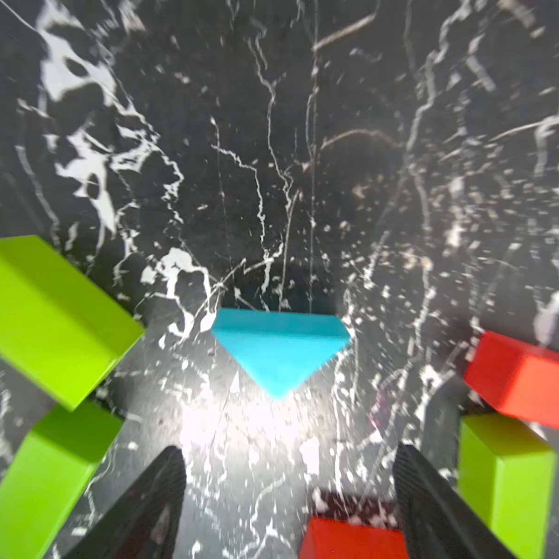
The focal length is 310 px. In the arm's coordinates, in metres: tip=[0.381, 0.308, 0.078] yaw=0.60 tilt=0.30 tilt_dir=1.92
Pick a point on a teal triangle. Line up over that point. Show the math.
Teal triangle: at (277, 349)
Going straight down, the gripper lands at: (289, 399)
Error right in the image ≈ -0.005 m
Error up in the image ≈ 0.021 m
Image right, in the arm's axes = (cos(yaw), sin(yaw)) = (cos(0.60), sin(0.60)) = (0.825, 0.565)
Image up, in the arm's axes = (-sin(yaw), cos(yaw)) = (-0.565, 0.825)
Move = error right × image right + error up × image up = -0.005 × (0.825, 0.565) + 0.021 × (-0.565, 0.825) = (-0.016, 0.015) m
New position = tip + move = (0.381, 0.308) + (-0.016, 0.015) = (0.365, 0.323) m
Length of the move = √((-0.016)² + 0.015²) = 0.022 m
Already lined up (within 0.02 m)? 0.022 ≥ 0.02, so no
